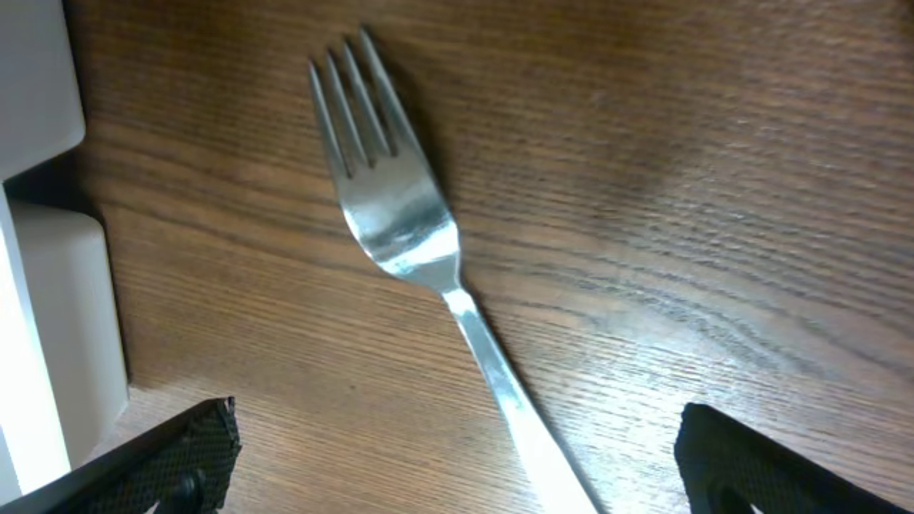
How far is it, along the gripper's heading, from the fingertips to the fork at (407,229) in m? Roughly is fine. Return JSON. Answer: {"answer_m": 0.05}
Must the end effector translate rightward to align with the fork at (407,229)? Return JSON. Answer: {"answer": false}
